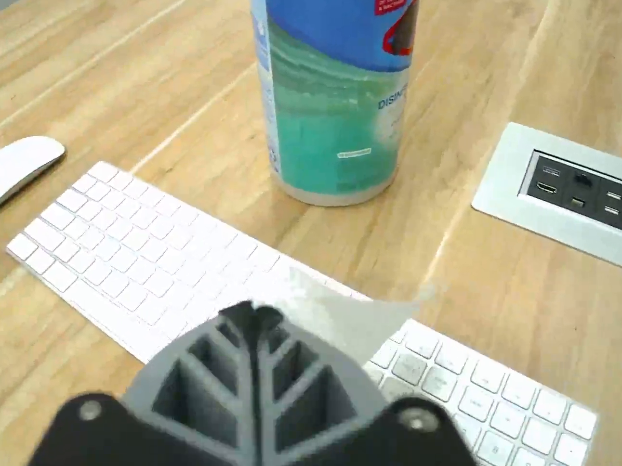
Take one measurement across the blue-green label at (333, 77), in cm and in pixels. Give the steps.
True span ≈ 9.4 cm
Edge pixels: (261, 82), (408, 73)
Apparent span = √((408 − 261)² + (82 − 73)²) = 147 px
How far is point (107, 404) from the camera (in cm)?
7.7
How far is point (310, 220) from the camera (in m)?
0.363
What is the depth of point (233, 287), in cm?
32.0
